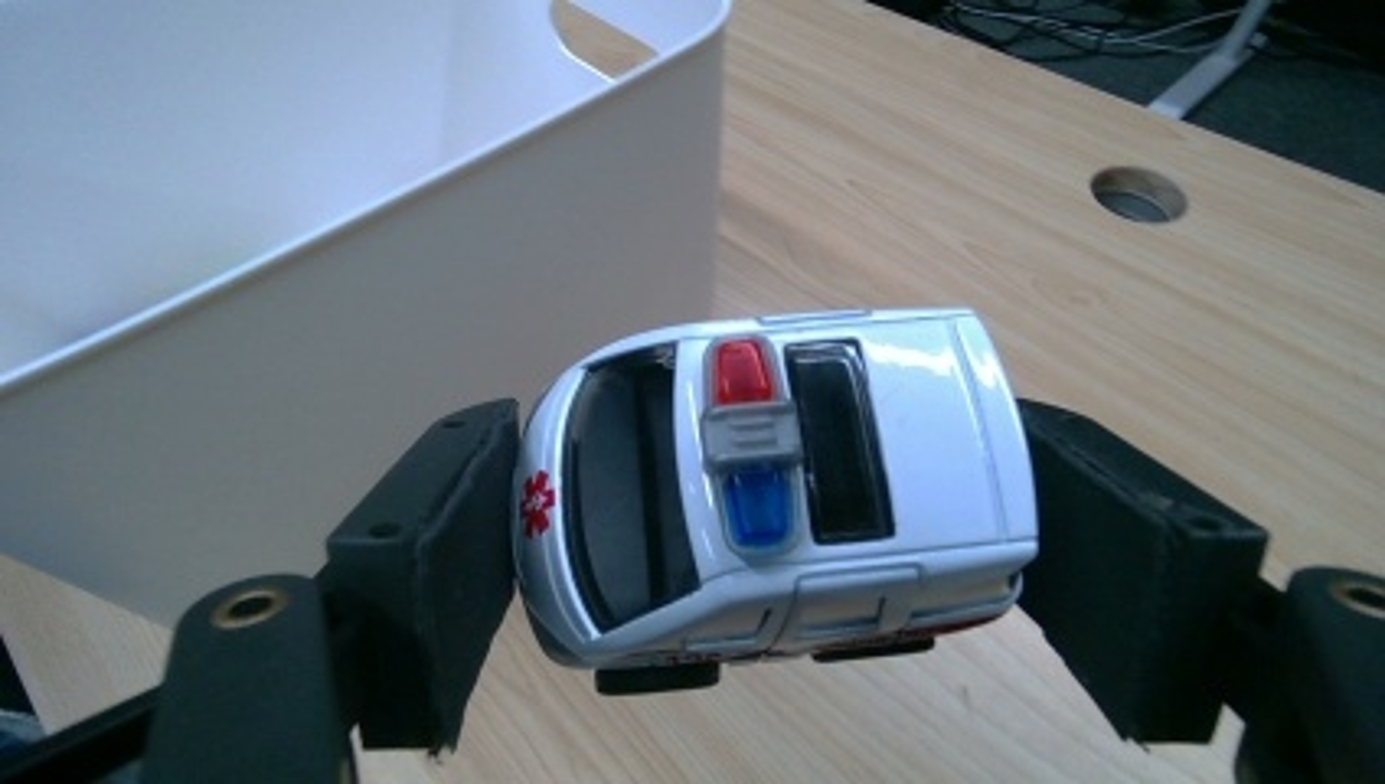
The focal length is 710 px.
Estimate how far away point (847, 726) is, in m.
0.229
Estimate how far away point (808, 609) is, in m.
0.076
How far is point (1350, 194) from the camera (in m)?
0.382
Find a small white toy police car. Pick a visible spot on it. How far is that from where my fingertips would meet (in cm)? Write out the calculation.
Where the fingertips would meet: at (747, 445), depth ≈ 11.2 cm
Small white toy police car: at (775, 481), depth ≈ 7.4 cm
Forward = object depth − fingertip depth = 7.4 − 11.2 = -3.8 cm
Right of the fingertips ≈ 0.0 cm
Down from the fingertips ≈ 0.1 cm
Straight-line distance = √(forward² + right² + down²) = √((-3.8)² + 0.0² + 0.1²) = 3.8 cm
